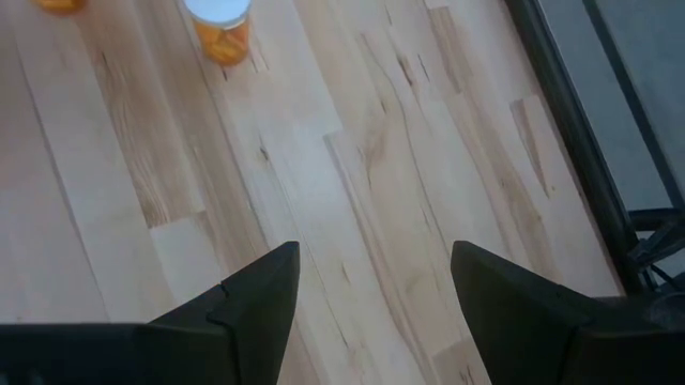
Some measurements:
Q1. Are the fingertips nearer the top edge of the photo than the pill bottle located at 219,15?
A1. no

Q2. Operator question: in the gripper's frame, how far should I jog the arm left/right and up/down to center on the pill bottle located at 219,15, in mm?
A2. left by 93 mm and up by 87 mm

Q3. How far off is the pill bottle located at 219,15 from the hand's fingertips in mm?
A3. 206 mm

